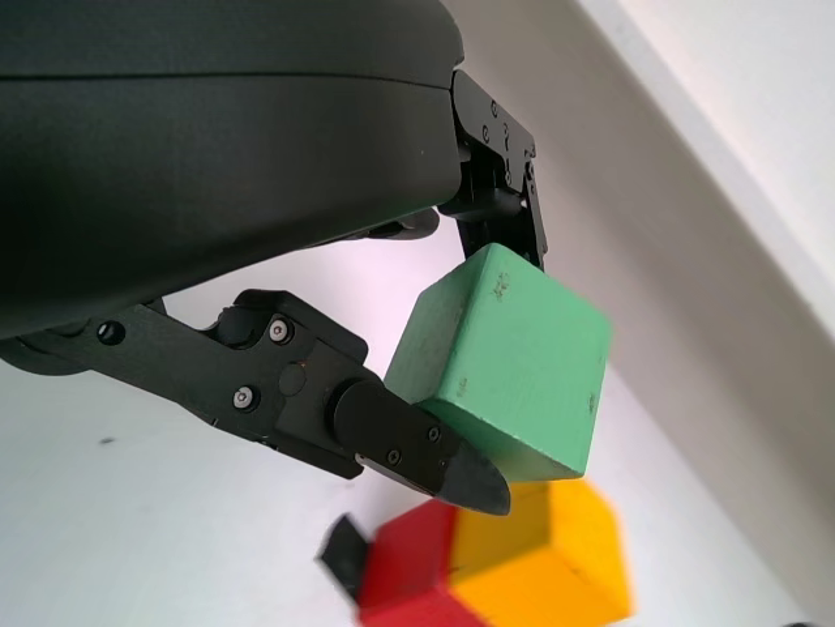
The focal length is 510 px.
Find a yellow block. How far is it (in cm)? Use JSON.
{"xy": [540, 567], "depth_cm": 16.7}
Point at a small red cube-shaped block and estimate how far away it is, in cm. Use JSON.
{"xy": [405, 593], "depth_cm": 19.1}
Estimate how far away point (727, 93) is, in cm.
51.5
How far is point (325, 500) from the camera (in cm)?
22.6
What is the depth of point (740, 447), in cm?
66.5
